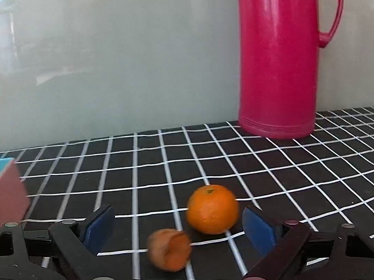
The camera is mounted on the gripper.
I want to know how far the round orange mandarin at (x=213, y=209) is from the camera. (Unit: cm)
19.2 cm.
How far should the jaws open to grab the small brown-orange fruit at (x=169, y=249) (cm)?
3.1 cm.
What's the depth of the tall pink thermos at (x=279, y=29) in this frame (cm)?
31.2 cm.
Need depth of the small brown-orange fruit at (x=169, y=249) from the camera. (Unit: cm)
16.3 cm.
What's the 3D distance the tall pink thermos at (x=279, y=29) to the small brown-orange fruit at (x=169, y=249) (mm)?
311 mm.
